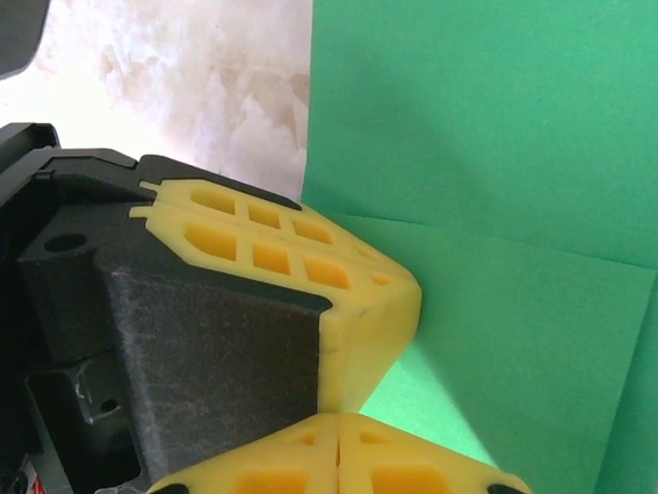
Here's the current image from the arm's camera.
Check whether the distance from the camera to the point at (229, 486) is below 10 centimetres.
Yes
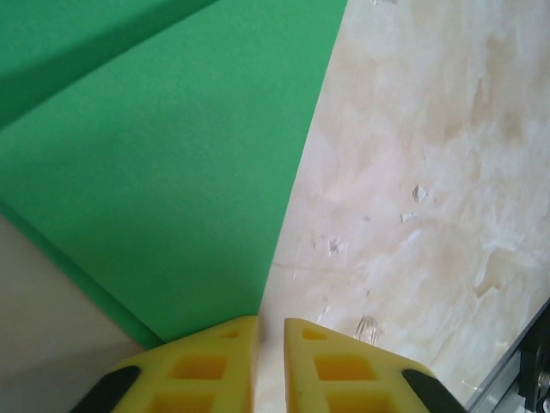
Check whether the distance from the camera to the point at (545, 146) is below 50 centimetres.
Yes
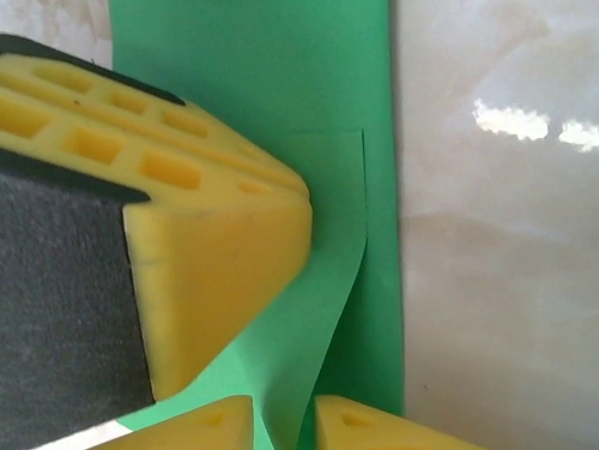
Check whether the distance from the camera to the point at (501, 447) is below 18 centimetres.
Yes
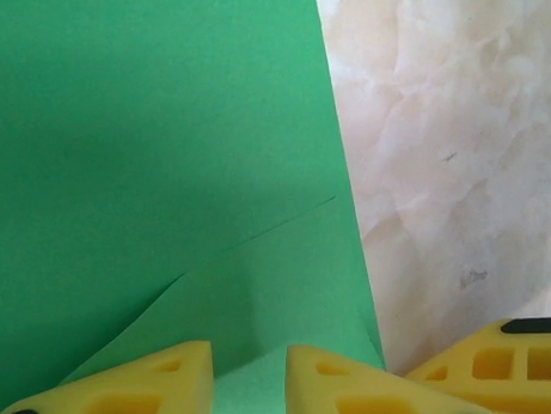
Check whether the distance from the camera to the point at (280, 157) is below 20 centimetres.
Yes
